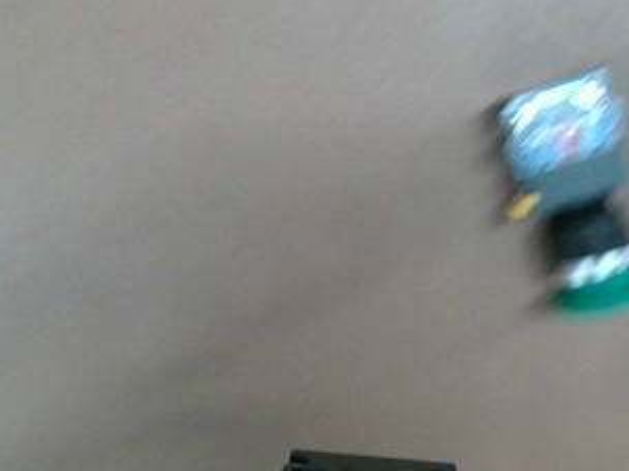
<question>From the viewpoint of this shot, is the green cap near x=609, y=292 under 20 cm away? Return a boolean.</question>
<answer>false</answer>
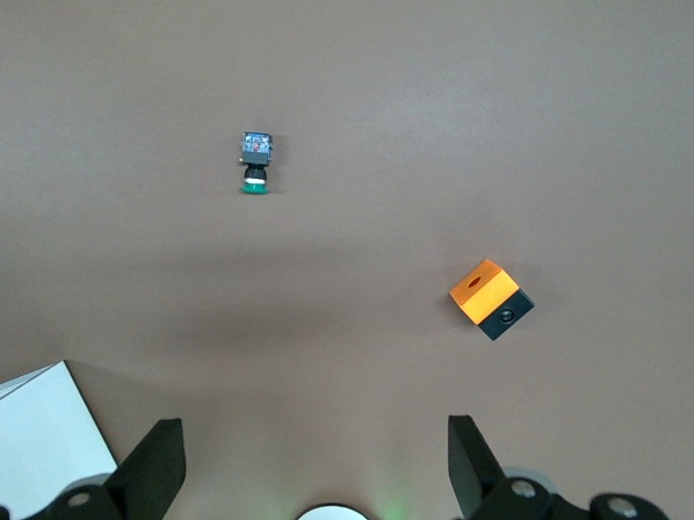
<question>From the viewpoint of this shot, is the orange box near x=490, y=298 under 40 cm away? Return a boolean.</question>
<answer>false</answer>
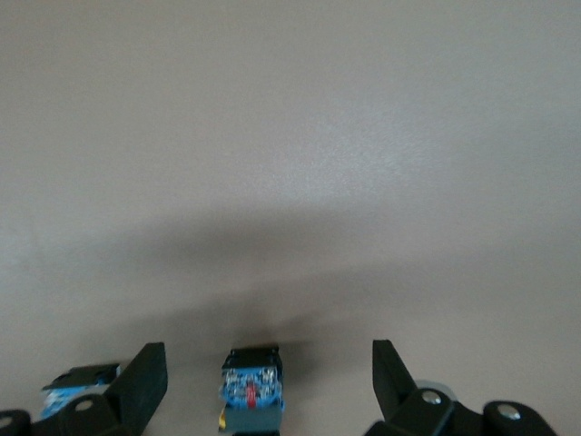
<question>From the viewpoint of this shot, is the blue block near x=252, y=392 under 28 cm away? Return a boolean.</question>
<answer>true</answer>
